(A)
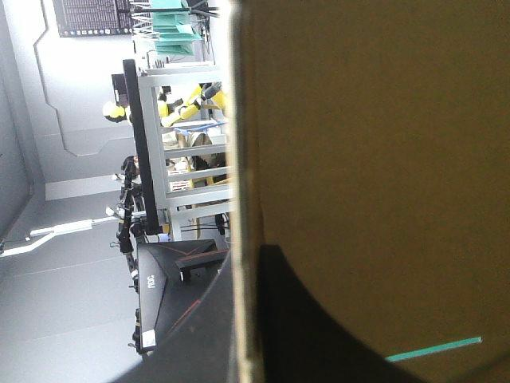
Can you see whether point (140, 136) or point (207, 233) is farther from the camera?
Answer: Point (207, 233)
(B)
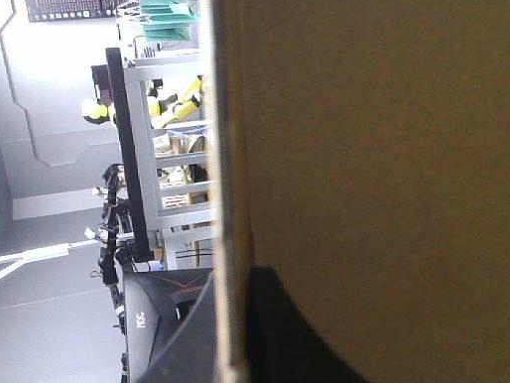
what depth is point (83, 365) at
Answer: About 3.61 m
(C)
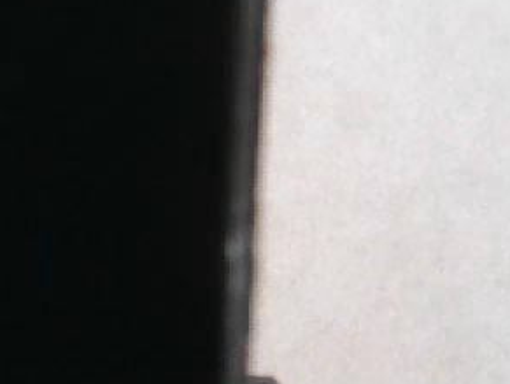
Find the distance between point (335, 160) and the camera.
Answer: About 0.18 m
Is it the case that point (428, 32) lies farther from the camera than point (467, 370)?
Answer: No
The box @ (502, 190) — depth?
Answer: About 0.22 m
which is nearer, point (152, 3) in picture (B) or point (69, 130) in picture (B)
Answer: Point (152, 3) in picture (B)
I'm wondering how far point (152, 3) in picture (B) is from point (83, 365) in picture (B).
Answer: About 2.59 m
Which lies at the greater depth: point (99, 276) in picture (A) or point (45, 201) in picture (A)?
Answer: Point (45, 201) in picture (A)
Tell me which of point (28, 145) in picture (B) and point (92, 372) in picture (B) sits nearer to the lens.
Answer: Point (92, 372) in picture (B)
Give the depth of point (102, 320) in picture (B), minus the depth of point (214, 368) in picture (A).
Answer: 3.97 m
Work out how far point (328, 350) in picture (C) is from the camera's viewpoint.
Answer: About 0.19 m
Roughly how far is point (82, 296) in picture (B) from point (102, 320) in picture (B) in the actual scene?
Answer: About 0.41 m
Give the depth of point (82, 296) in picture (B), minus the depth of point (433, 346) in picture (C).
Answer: 4.09 m
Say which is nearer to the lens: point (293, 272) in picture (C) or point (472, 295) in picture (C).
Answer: Point (293, 272) in picture (C)
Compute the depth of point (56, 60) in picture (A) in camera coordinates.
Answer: About 4.67 m
